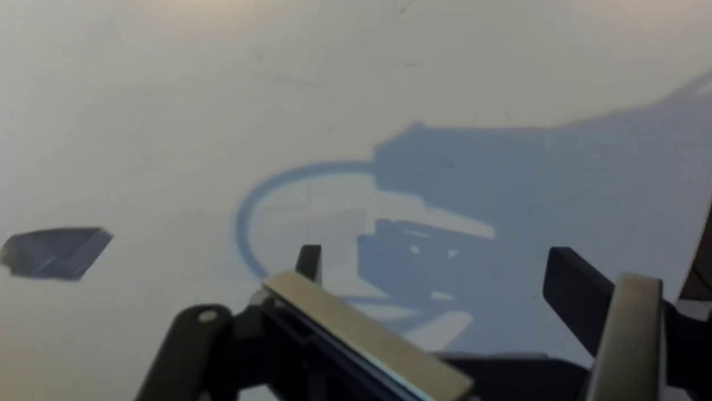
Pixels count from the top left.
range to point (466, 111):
22.9 centimeters
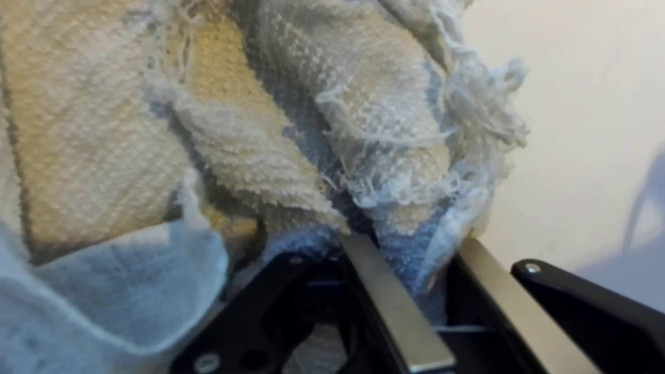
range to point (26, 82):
11.3 centimeters
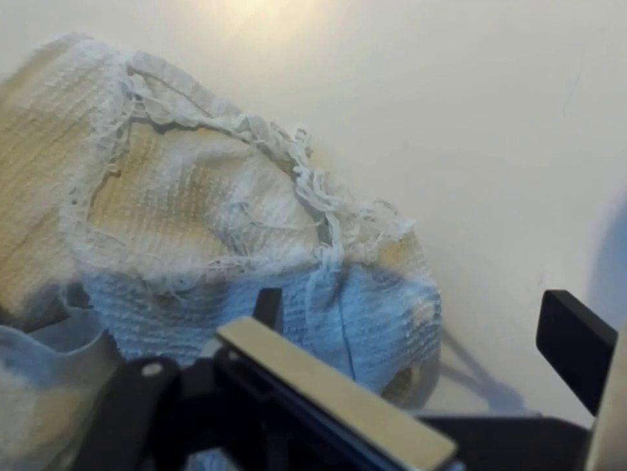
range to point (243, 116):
23.6 centimeters
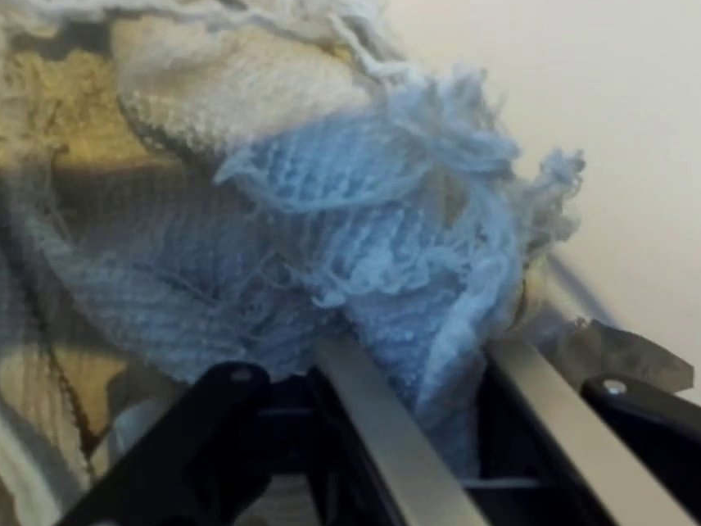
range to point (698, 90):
19.9 centimeters
